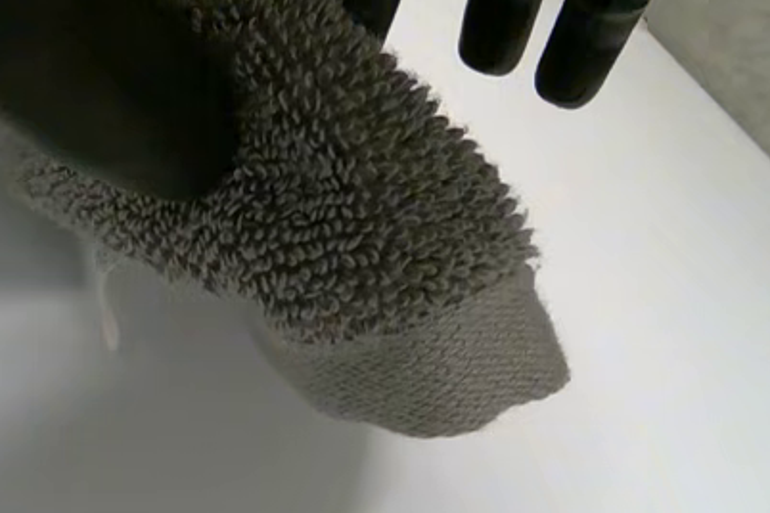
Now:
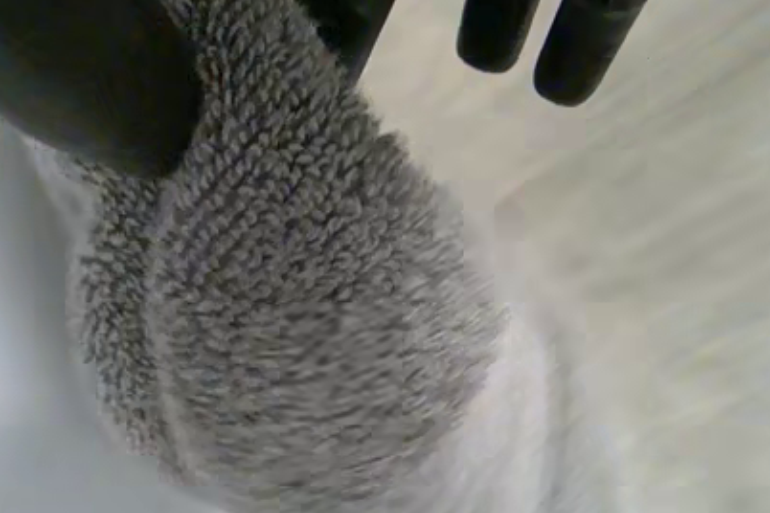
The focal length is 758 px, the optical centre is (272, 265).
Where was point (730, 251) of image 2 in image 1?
out of view
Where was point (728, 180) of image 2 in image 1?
out of view
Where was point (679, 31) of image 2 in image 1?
out of view
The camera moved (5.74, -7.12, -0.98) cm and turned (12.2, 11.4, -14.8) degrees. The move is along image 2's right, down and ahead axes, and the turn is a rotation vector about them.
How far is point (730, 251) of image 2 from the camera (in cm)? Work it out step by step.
In image 1: out of view, so can't triangulate
Depth ≈ 60.4 cm
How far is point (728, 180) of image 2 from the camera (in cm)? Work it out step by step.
In image 1: out of view, so can't triangulate
Depth ≈ 60.9 cm
